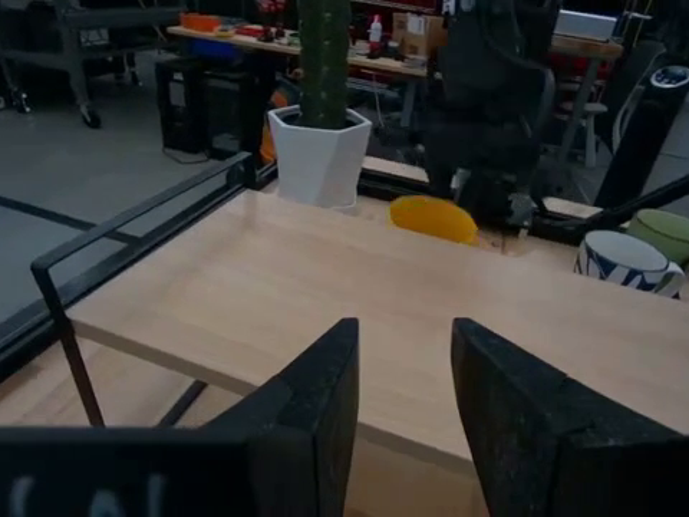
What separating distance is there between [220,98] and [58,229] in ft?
4.605

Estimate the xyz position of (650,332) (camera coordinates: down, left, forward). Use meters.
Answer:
(0.049, -0.202, 0.293)

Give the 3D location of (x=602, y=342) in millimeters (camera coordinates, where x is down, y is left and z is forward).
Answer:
(53, -161, 280)

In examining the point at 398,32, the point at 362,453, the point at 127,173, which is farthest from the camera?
the point at 398,32

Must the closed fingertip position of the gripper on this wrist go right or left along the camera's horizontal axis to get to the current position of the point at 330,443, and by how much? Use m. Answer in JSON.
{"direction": "left", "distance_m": 0.018}

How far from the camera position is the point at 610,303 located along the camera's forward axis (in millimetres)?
317

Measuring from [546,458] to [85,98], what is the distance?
4168mm

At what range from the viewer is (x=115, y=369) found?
41.6cm

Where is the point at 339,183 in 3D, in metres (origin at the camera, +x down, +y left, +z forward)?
(-0.108, 0.006, 0.671)

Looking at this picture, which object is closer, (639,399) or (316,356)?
(316,356)

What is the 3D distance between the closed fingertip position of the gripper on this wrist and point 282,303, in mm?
183

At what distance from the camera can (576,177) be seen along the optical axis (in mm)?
2909

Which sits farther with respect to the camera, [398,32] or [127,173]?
[398,32]

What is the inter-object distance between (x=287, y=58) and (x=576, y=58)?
6.266 ft

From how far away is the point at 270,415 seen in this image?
63 mm

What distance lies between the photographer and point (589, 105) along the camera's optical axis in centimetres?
269.8

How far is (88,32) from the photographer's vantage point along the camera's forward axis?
144.11 inches

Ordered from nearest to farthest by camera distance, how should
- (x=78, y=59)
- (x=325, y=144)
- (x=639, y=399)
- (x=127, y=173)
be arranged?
(x=639, y=399)
(x=325, y=144)
(x=127, y=173)
(x=78, y=59)

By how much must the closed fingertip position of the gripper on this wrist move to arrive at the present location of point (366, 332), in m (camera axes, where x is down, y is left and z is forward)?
(0.022, 0.003, 0.159)

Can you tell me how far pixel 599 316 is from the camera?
0.997ft

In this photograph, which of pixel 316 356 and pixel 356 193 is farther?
pixel 356 193

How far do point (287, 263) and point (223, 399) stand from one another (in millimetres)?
155

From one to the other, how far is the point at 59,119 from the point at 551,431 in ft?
13.959

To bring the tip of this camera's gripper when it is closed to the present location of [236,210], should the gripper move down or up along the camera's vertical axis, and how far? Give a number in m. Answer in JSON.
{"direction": "up", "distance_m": 0.059}

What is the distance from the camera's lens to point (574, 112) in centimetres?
267.6

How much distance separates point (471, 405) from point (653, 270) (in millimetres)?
449

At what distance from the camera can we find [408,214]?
19.97 inches
